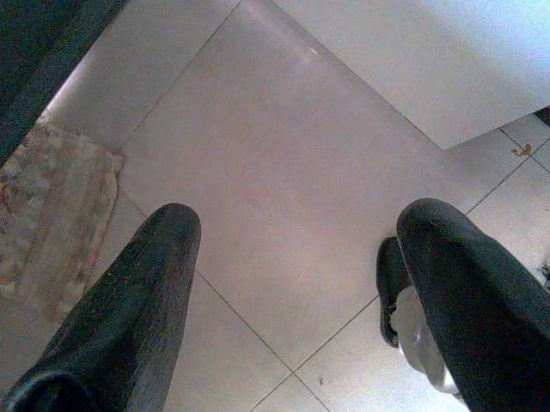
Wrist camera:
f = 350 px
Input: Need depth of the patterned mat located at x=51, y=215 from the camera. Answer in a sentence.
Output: Measured from the camera, the patterned mat located at x=51, y=215 is 711 millimeters away.
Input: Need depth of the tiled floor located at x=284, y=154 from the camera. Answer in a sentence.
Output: Measured from the camera, the tiled floor located at x=284, y=154 is 657 millimeters away.
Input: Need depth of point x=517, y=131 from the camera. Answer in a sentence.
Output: Measured from the camera, point x=517, y=131 is 593 millimeters away.
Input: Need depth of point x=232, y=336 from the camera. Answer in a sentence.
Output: Measured from the camera, point x=232, y=336 is 677 millimeters away.
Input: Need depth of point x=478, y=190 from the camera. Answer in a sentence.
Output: Measured from the camera, point x=478, y=190 is 607 millimeters away.
